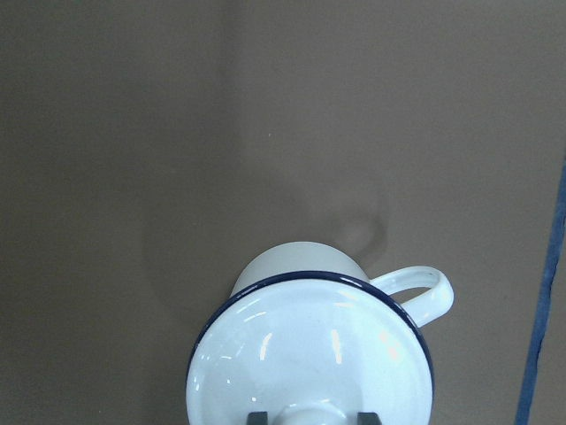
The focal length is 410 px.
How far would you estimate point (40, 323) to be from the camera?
28.1 centimetres

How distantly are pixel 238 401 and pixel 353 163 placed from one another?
0.16 metres

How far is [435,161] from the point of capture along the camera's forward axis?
26.7 cm

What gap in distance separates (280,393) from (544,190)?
0.729 feet

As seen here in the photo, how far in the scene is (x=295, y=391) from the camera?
160mm

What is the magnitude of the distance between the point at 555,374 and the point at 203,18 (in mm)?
338

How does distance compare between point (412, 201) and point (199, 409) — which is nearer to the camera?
point (199, 409)

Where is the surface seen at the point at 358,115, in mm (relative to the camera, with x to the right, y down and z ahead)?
(48, -63, 263)

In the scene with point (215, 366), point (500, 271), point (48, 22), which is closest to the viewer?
point (215, 366)

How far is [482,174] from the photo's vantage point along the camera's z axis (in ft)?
0.88

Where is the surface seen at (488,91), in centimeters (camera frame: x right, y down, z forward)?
(13.1, -7.8, 26.1)

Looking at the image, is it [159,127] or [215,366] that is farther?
[159,127]

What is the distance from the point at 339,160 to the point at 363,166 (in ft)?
0.05

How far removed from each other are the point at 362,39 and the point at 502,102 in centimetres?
9.9

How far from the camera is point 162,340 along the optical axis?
283mm

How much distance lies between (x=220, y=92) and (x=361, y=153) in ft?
0.32

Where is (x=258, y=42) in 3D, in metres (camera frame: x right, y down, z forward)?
(-0.015, -0.107, 0.256)

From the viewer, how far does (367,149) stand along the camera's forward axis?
26.6 centimetres

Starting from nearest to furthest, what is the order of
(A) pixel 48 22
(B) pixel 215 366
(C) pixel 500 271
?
(B) pixel 215 366
(A) pixel 48 22
(C) pixel 500 271

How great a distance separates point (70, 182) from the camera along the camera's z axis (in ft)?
0.88

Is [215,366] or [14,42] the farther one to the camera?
[14,42]

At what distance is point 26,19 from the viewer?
25.4cm

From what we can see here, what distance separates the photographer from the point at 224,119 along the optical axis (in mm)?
263
